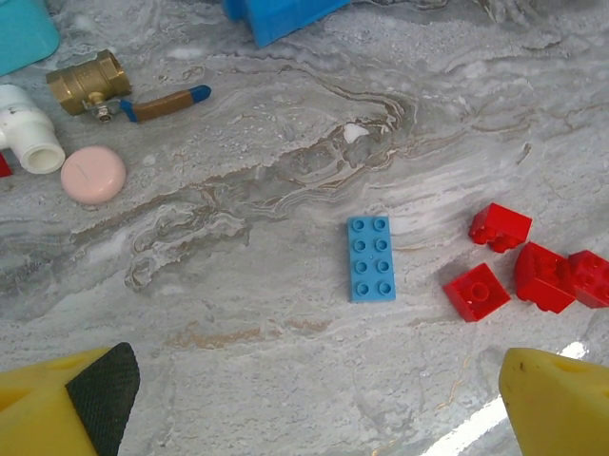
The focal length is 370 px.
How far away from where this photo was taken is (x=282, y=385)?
271 mm

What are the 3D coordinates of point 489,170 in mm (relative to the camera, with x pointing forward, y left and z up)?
(318, -154, 50)

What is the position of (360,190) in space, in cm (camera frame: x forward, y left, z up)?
(31.4, -4.3, 3.2)

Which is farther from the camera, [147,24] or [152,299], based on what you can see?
[147,24]

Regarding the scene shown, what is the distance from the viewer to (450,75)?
345mm

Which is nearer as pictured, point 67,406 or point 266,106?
point 67,406

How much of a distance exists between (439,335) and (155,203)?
0.250m

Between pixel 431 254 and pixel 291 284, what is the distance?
11.4 cm

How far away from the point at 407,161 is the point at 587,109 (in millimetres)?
175

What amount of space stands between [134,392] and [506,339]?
27.0 cm

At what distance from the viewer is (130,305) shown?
0.945 ft

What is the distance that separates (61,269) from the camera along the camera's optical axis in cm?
29.6

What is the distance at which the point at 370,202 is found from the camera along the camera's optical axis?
31.1 centimetres

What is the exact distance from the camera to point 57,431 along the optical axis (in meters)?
0.068

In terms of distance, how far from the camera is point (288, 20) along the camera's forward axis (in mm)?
318

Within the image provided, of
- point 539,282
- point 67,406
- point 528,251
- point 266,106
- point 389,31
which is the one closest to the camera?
point 67,406

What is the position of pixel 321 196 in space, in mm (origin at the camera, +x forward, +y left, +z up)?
(312, -10, 27)

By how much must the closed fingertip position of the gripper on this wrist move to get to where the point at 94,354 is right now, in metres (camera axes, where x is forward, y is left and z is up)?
(-0.009, 0.050, 0.006)

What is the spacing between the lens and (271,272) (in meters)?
0.295

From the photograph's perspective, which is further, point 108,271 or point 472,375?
point 108,271

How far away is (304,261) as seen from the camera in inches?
11.70

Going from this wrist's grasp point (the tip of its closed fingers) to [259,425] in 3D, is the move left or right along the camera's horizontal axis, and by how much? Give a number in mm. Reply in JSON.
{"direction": "left", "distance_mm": 37}

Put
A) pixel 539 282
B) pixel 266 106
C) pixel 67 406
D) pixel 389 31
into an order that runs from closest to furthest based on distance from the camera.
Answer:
pixel 67 406, pixel 539 282, pixel 266 106, pixel 389 31

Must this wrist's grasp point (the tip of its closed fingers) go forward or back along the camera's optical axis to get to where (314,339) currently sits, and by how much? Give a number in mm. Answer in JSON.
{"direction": "forward", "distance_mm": 187}

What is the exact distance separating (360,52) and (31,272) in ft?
1.123

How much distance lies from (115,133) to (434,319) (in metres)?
0.313

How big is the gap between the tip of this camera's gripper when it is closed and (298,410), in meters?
0.198
